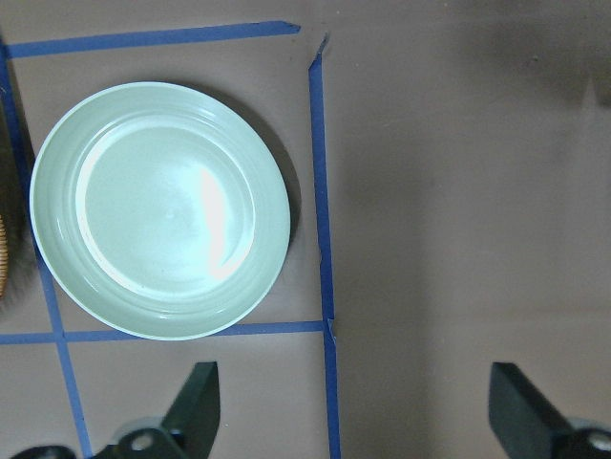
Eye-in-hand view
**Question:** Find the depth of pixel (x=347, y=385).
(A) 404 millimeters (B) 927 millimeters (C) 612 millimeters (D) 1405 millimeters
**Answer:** A

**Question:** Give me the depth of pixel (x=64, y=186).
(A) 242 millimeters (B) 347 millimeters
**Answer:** B

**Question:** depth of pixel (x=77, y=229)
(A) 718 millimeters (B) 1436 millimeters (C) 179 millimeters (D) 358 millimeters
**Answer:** D

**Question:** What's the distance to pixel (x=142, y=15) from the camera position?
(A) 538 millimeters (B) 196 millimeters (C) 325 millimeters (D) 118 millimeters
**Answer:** C

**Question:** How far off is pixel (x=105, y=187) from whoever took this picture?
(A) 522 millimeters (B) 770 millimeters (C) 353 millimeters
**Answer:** C

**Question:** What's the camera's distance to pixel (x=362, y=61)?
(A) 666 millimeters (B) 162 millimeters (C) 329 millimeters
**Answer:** C

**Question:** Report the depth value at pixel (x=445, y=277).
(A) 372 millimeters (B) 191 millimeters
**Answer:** A

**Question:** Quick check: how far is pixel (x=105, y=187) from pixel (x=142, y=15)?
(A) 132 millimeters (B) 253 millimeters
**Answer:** A

